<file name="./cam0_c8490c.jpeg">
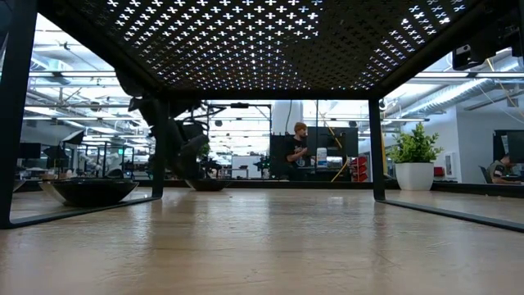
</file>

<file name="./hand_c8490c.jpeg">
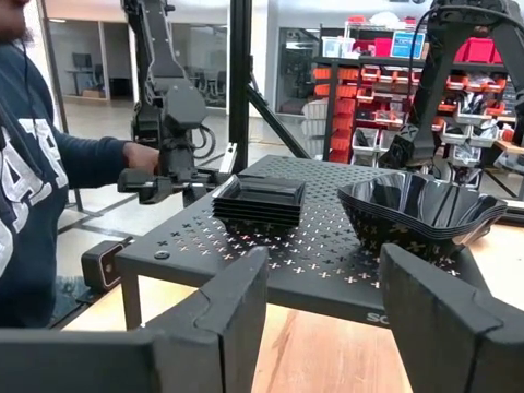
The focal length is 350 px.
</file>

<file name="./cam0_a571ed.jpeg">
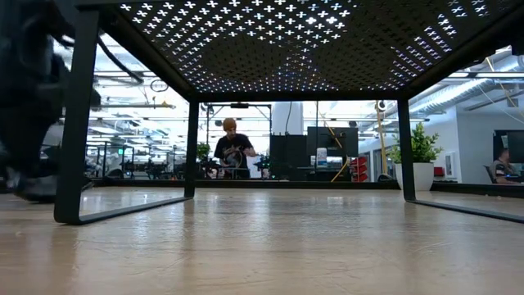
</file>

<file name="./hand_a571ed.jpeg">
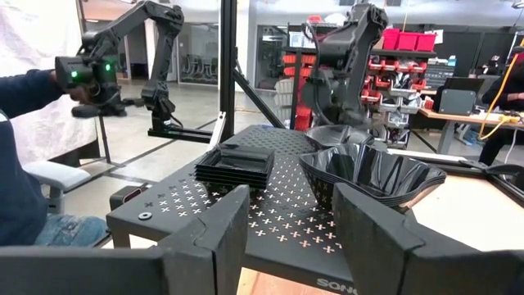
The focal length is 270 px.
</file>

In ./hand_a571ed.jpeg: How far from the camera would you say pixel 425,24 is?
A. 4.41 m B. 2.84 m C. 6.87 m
A. 4.41 m

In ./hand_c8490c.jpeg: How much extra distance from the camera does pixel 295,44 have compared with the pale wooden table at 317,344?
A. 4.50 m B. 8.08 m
A. 4.50 m

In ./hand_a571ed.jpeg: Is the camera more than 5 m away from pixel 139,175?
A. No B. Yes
A. No

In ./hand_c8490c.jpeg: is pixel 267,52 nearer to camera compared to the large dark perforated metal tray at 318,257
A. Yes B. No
B. No

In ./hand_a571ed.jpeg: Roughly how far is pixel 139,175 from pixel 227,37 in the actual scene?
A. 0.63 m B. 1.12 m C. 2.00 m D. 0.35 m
C. 2.00 m

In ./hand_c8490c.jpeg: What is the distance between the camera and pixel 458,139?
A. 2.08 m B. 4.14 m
A. 2.08 m

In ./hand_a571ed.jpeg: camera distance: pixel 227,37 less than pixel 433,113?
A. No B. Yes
B. Yes

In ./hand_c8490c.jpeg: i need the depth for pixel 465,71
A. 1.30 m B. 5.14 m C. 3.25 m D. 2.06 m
D. 2.06 m

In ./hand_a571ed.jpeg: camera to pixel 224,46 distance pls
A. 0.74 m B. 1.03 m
A. 0.74 m

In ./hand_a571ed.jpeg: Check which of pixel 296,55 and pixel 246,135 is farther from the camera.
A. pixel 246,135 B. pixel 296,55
B. pixel 296,55

